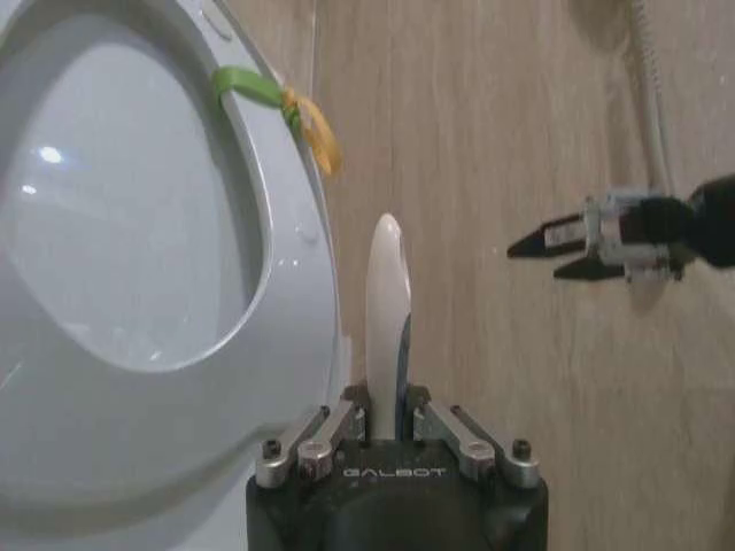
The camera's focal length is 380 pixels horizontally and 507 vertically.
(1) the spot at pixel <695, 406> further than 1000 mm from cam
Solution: no
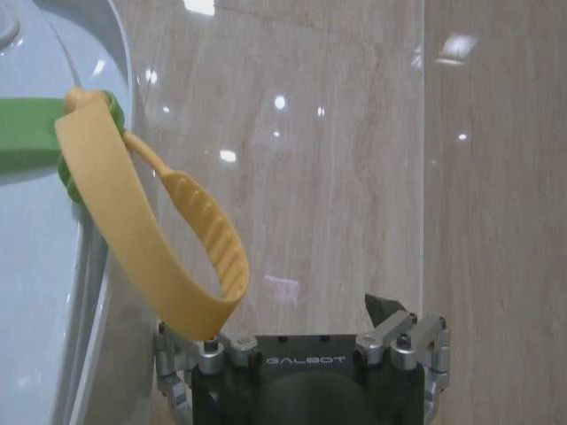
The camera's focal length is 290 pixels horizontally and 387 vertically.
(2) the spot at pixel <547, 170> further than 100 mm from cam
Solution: yes
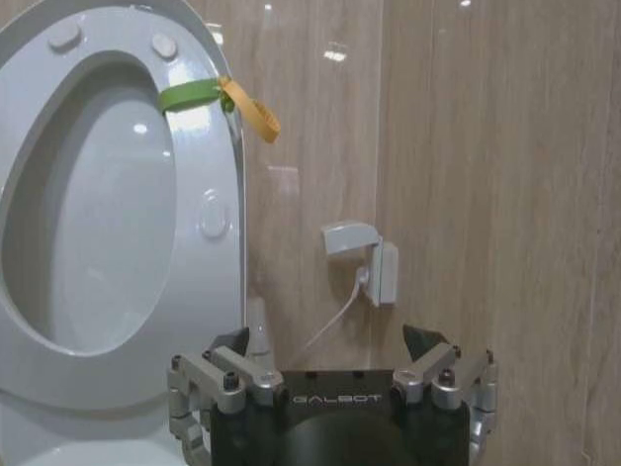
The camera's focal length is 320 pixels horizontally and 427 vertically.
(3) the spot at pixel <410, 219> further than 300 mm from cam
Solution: yes
